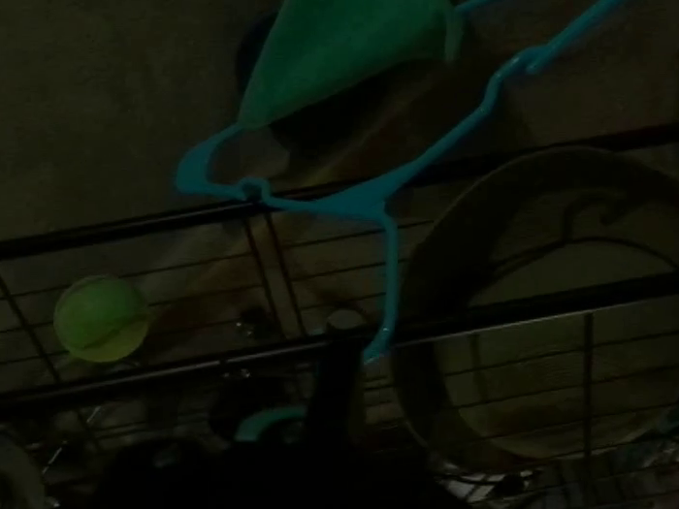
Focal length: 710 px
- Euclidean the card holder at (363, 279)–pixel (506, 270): not in view
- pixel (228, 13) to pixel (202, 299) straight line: 283 mm
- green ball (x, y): (101, 319)
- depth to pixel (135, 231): 532 mm
